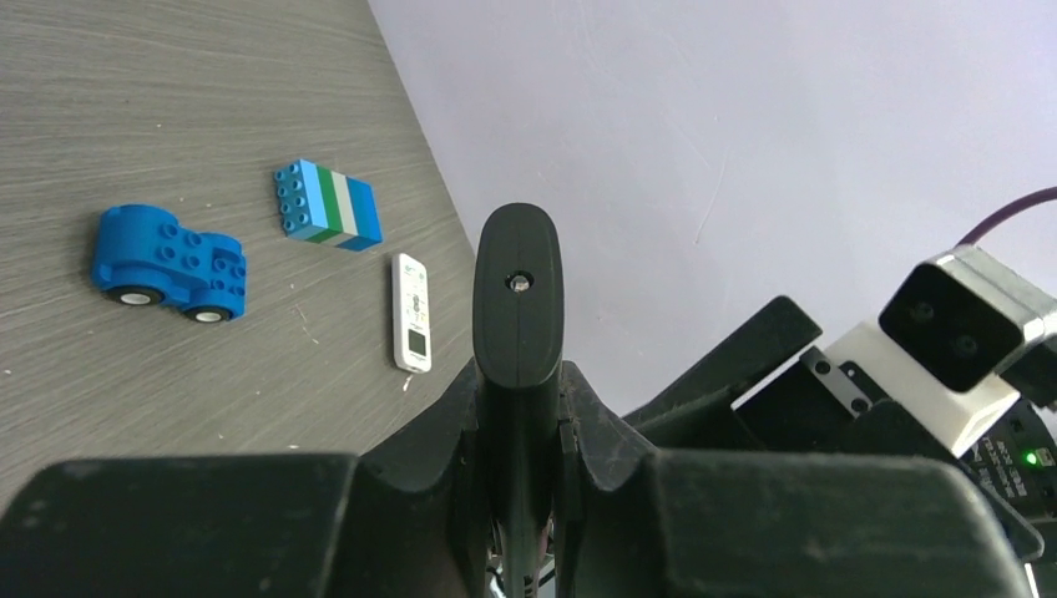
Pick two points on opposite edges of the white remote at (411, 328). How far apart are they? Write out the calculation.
Real size ≈ 13.3 cm
Edge pixels: (409, 256), (413, 372)
Apparent size = √((413 - 409)² + (372 - 256)²) = 116 px
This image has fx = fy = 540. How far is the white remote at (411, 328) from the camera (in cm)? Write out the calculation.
Depth = focal length · real size / apparent size = 540 · 13.3 / 116 = 61.9 cm
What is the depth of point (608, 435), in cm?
8.8
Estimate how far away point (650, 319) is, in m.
0.81
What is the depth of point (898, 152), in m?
0.67
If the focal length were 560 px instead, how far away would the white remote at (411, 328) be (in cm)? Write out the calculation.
Depth = focal length · real size / apparent size = 560 · 13.3 / 116 = 64.2 cm
